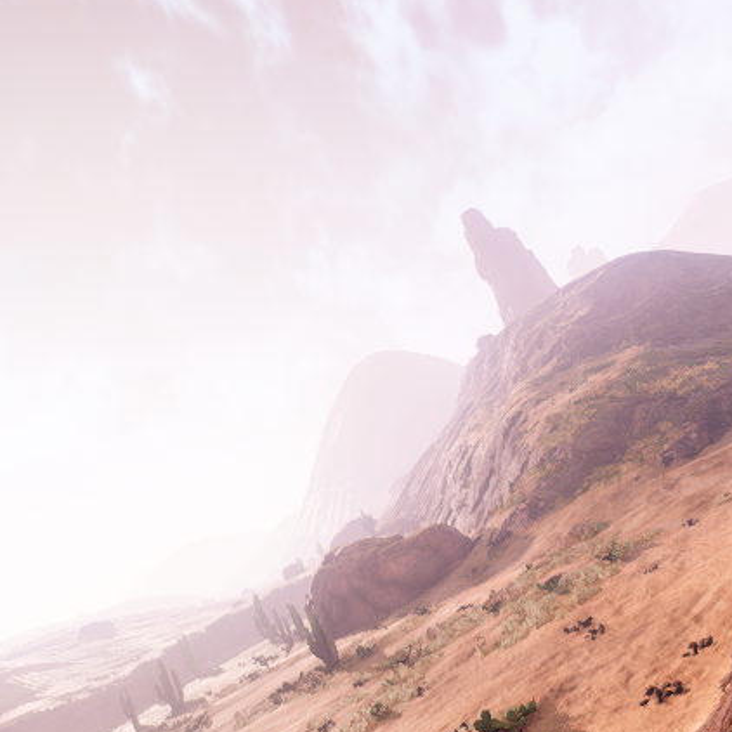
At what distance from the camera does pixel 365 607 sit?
33037mm

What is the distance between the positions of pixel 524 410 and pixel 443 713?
40791 mm

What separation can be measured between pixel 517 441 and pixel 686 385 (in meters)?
14.5

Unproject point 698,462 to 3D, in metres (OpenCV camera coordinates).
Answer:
(16.78, 4.92, 25.90)

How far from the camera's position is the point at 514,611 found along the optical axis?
17736 mm

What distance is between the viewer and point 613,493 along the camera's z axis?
27.0 metres

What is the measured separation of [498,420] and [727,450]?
31.9m

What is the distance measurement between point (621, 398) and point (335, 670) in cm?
2664

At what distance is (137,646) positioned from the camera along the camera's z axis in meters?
78.6

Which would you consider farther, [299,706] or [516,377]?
[516,377]

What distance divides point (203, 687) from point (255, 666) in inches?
332

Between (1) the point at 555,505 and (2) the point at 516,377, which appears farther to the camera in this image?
(2) the point at 516,377

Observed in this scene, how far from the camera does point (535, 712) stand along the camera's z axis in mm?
9898

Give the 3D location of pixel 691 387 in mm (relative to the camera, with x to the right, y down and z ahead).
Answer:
(21608, 1540, 34354)

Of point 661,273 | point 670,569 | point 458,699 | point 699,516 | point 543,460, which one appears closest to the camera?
point 458,699

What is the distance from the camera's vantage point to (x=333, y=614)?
111 ft

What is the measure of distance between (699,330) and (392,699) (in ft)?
167

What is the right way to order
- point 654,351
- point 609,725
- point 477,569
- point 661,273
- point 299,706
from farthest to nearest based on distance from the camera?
point 661,273 > point 654,351 > point 477,569 > point 299,706 > point 609,725

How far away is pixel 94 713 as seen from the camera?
188 feet

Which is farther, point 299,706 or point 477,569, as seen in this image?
point 477,569

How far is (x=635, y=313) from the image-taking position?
62084 mm

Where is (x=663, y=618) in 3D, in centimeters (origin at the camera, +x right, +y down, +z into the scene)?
(628, 535, 1075)

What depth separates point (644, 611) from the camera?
11712mm
